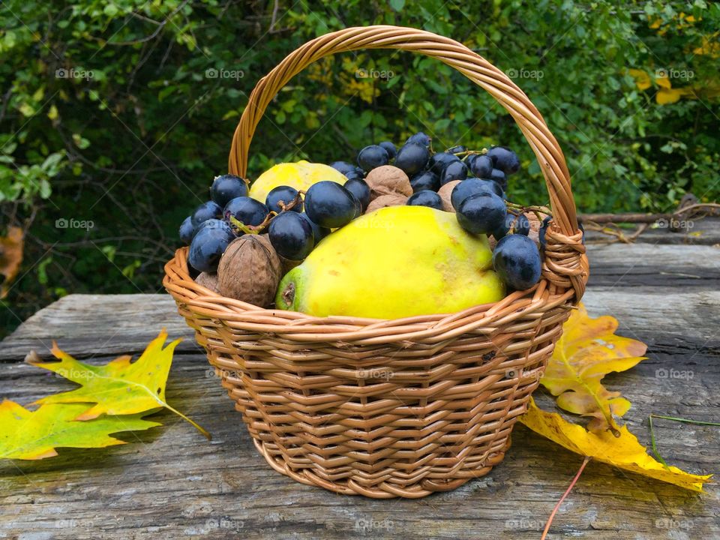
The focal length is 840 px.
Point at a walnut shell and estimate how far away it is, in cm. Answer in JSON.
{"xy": [250, 271], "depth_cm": 45.6}
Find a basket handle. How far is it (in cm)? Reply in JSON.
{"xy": [477, 73], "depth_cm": 45.6}
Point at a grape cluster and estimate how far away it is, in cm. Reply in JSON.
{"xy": [353, 201], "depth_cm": 47.4}
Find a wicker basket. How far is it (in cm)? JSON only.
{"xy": [403, 364], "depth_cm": 41.8}
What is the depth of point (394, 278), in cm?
43.9
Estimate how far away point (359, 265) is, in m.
0.446
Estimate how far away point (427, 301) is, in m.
0.440
